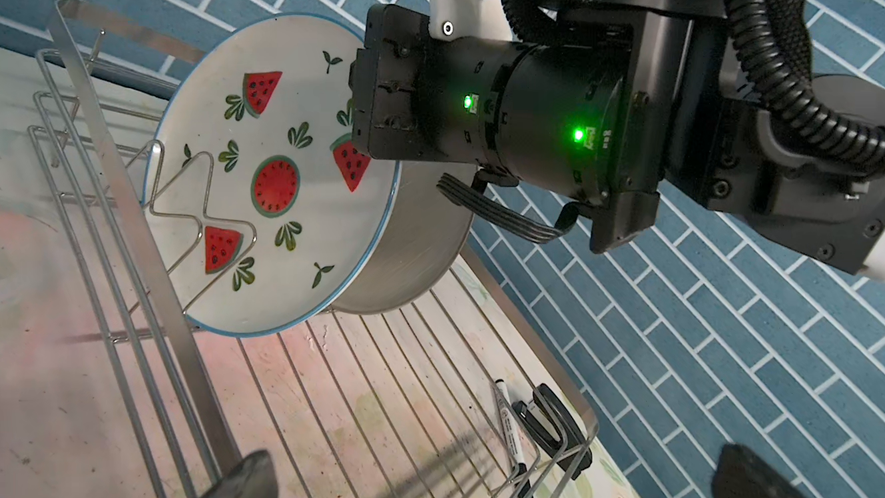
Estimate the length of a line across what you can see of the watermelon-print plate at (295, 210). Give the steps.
Real size: about 18.2 cm
Opposite edges: (226, 40), (310, 315)
Size in pixels = sqrt((310 - 226)^2 + (315 - 40)^2) = 288 px
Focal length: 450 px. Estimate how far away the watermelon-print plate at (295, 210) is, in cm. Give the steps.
Depth = focal length * real size / size in pixels = 450 * 18.2 / 288 = 28.4 cm
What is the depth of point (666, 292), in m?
0.70
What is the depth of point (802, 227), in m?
0.13
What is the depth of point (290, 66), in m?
0.30
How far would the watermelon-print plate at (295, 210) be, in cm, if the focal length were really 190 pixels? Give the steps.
Depth = focal length * real size / size in pixels = 190 * 18.2 / 288 = 12.0 cm
